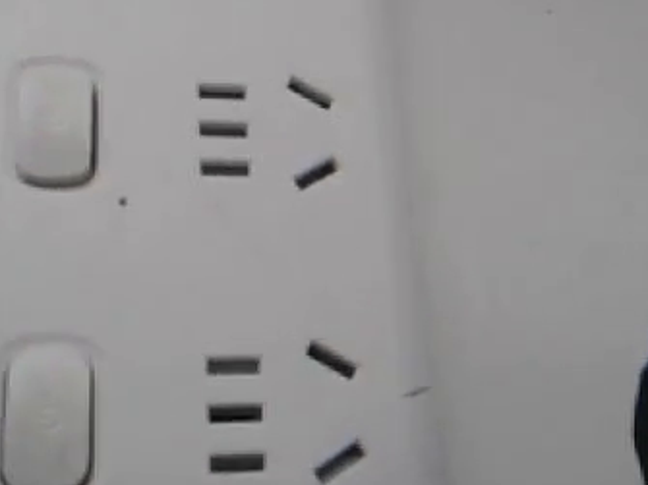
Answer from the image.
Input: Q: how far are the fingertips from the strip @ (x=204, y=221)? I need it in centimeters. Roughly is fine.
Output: 3cm
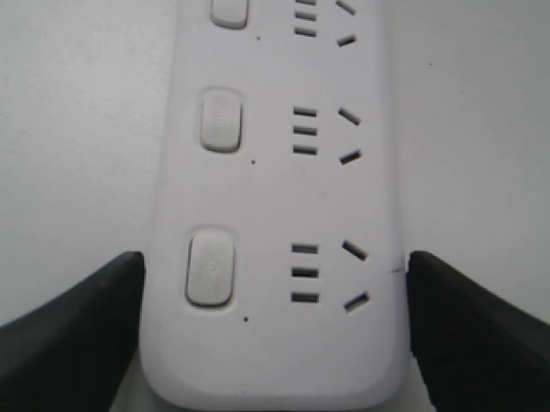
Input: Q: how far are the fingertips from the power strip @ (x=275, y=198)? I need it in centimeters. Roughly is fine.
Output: 3cm
